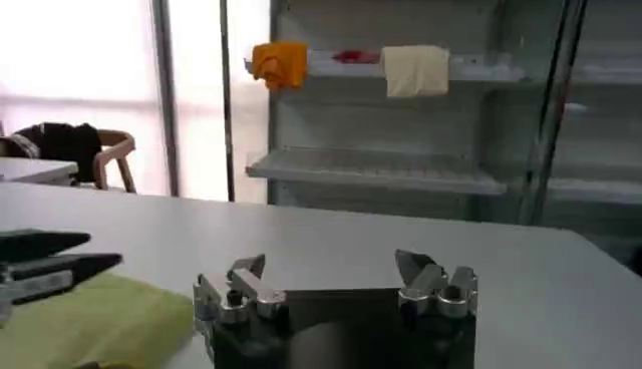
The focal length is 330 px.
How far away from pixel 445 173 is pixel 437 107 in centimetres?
35.1

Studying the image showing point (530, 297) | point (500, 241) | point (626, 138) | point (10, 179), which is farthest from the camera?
point (626, 138)

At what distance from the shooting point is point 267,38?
1.621 m

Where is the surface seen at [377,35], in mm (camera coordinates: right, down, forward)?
(221, -651, 1388)

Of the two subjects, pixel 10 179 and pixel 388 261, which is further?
pixel 10 179

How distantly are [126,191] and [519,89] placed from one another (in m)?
1.766

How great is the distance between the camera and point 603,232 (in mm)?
1367

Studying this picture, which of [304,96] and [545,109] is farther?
[304,96]

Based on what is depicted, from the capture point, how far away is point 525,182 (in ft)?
3.271

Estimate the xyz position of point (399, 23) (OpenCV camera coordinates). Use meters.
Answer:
(0.308, -0.689, 1.362)

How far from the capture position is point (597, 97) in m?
1.286

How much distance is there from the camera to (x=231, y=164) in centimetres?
111.9

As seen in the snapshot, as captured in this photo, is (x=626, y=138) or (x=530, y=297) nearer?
(x=530, y=297)

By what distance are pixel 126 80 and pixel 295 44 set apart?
4.289 ft

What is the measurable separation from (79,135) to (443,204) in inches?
73.36

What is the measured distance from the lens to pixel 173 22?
1729 millimetres

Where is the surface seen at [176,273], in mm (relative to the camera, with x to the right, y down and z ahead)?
(-184, 102, 409)

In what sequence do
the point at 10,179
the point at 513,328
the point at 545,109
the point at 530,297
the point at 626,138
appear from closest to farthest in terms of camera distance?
1. the point at 513,328
2. the point at 530,297
3. the point at 10,179
4. the point at 545,109
5. the point at 626,138

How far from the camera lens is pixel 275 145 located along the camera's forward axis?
1552 mm

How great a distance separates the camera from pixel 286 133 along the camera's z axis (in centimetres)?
153.2

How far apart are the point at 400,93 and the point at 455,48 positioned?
1.651 feet

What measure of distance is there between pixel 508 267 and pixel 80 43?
2.356 meters

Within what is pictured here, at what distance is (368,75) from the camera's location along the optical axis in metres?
1.081
